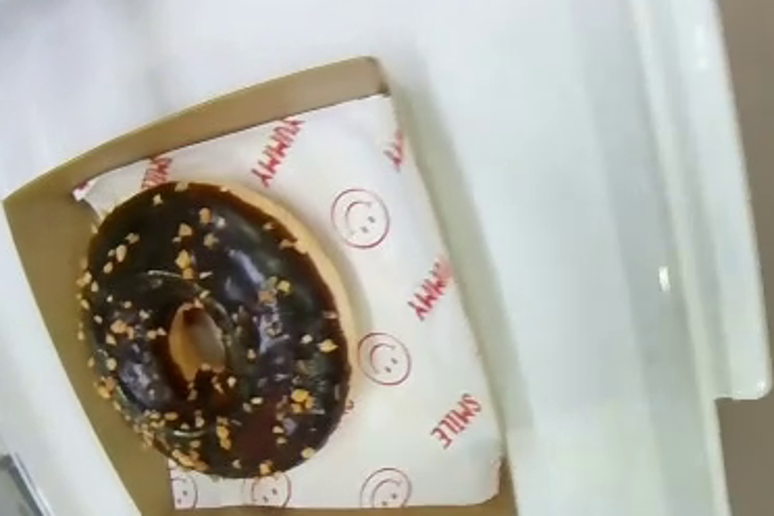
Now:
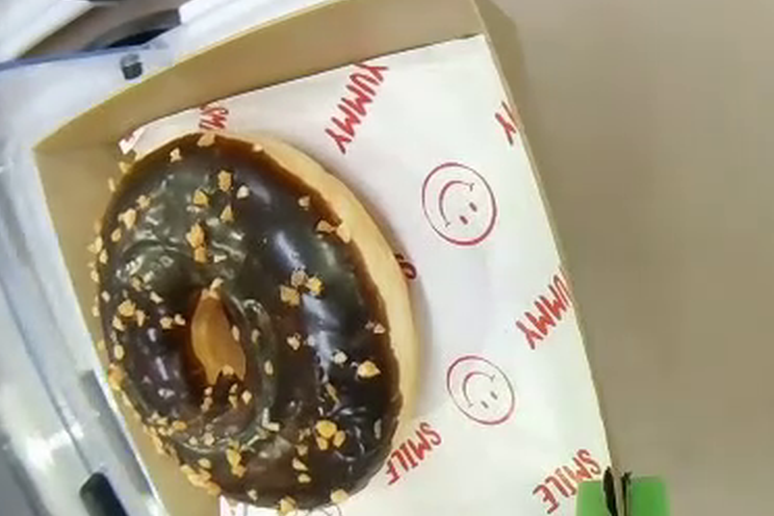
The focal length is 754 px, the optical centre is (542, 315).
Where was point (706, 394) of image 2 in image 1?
out of view
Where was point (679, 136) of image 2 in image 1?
out of view
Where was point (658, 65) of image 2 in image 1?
out of view
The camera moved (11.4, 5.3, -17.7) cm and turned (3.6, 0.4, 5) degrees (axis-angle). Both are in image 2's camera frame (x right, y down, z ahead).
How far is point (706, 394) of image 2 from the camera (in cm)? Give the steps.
Same point in image 1: out of view, so can't triangulate
Depth ~ 42.6 cm
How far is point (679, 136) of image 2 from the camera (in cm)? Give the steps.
Same point in image 1: out of view, so can't triangulate
Depth ~ 38.0 cm
